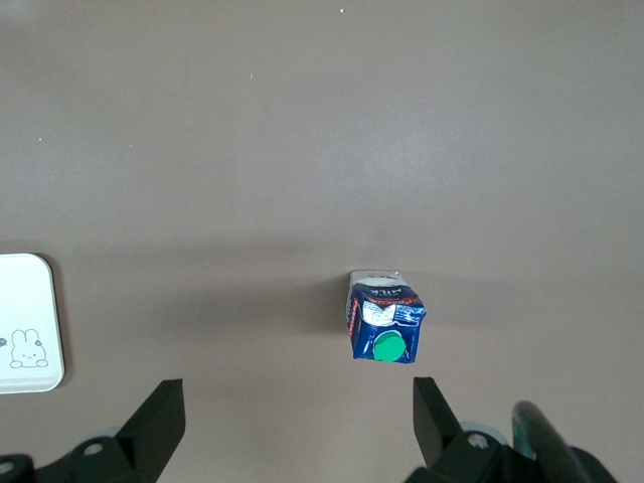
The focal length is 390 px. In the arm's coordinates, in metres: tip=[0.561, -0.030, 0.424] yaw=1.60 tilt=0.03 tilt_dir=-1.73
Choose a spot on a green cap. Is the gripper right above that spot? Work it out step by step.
Green cap: pixel (389, 346)
Spot straight below the gripper: (323, 251)
Offset right in the image ≈ 0.072 m
Offset up in the image ≈ -0.072 m
Image right, in the arm's axes = (cos(yaw), sin(yaw)) = (cos(1.60), sin(1.60)) = (-0.029, 1.000)
Image up, in the arm's axes = (-sin(yaw), cos(yaw)) = (-1.000, -0.029)
Move = offset right × image right + offset up × image up = 0.072 × (-0.029, 1.000) + (-0.072) × (-1.000, -0.029) = (0.070, 0.074) m
Target = tip + move = (0.561, -0.030) + (0.070, 0.074) = (0.631, 0.044) m
Distance to move = √(0.070² + 0.074²) = 0.102 m
Lined up (within 0.02 m)? 0.102 ≥ 0.02, so no
